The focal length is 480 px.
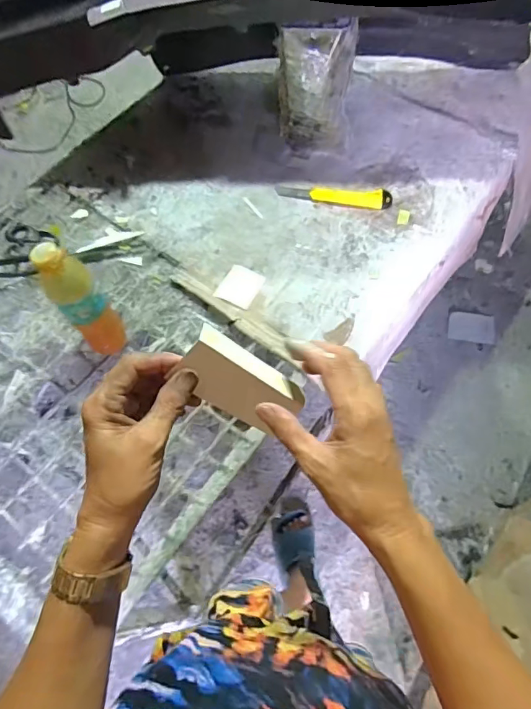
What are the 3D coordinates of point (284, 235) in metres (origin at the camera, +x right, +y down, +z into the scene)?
(0.032, -0.203, 0.815)

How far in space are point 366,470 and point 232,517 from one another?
1112 millimetres

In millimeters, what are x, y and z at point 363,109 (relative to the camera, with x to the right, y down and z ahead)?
(187, -466, 908)

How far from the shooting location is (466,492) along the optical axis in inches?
53.21

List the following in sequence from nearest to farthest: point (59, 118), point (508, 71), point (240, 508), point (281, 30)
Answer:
point (281, 30) < point (508, 71) < point (240, 508) < point (59, 118)

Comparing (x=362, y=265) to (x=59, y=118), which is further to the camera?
(x=59, y=118)

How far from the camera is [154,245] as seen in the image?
80.2 cm

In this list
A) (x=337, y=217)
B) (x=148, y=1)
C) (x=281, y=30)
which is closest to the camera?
(x=148, y=1)

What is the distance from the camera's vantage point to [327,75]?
72.9 cm

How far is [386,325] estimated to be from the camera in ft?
2.582

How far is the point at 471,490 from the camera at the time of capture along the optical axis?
135.1cm

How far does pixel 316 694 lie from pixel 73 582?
0.638 ft

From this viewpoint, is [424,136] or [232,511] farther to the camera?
[232,511]

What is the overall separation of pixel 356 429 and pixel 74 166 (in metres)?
0.773

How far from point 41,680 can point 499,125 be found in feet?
3.496

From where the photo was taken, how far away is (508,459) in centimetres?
137.5

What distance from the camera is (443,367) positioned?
1.501 metres

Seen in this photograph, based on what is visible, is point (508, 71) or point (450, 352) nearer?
point (508, 71)

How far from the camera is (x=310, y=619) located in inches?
24.84

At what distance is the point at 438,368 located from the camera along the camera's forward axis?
1497 millimetres

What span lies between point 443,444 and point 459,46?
1.005 m

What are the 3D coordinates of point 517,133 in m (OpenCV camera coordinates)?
(0.471, -0.414, 0.892)

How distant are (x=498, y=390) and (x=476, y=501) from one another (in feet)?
1.141
